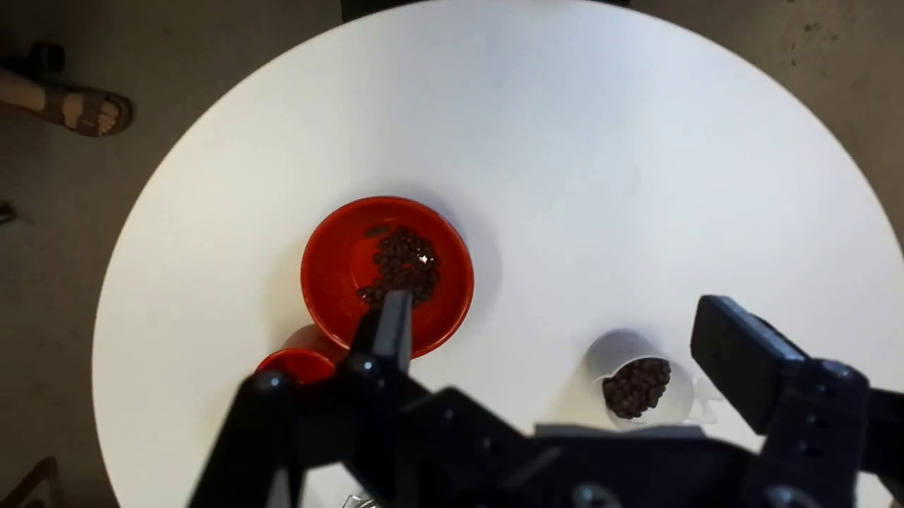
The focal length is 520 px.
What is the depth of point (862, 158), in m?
1.206
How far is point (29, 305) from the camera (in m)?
1.356
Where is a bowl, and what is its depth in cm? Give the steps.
Pixel: (321, 243)
Opposite edges: (301, 266), (473, 284)
Size in pixels = sqrt((473 - 301)^2 + (284 - 266)^2) = 173 px
Physical size: about 16.4 cm
Distance from the camera = focal length * physical size / size in pixels = 520 * 16.4 / 173 = 49.3 cm
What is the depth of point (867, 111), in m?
1.185
